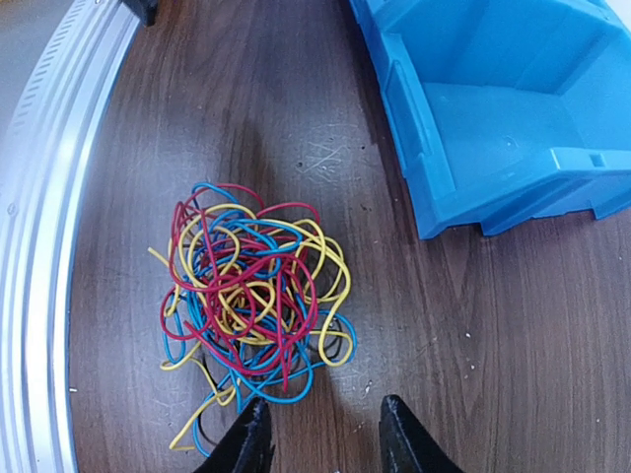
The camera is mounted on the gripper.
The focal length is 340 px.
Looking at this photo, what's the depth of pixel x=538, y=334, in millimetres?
203 millimetres.

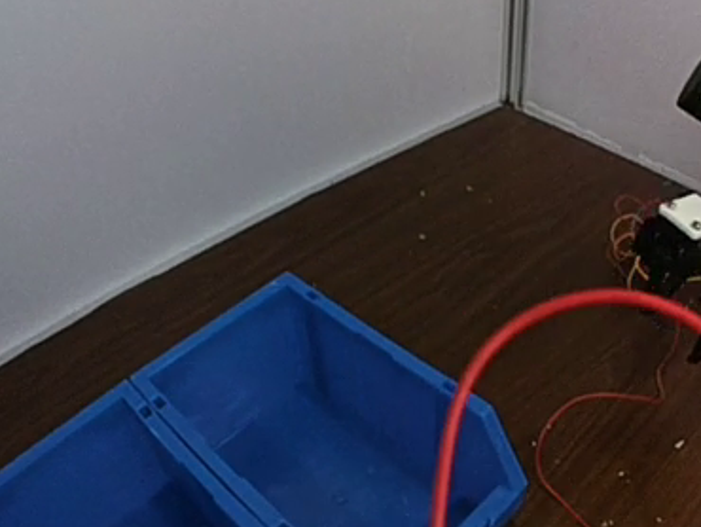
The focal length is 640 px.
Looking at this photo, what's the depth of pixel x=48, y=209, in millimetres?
617 millimetres.

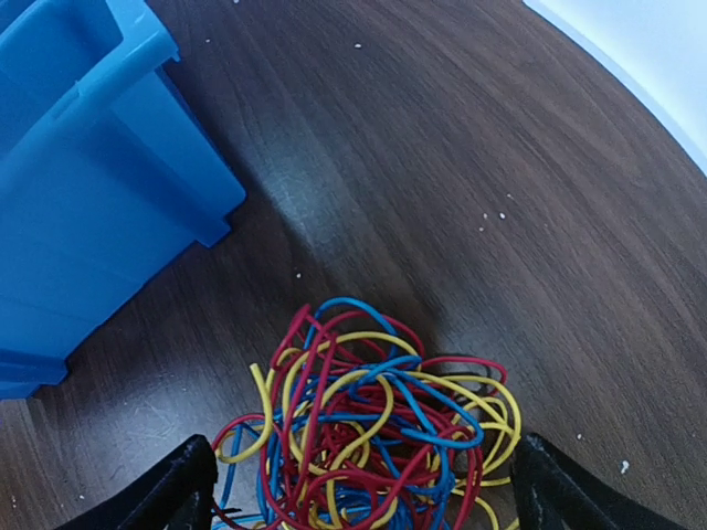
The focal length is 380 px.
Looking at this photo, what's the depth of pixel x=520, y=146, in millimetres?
180 millimetres.

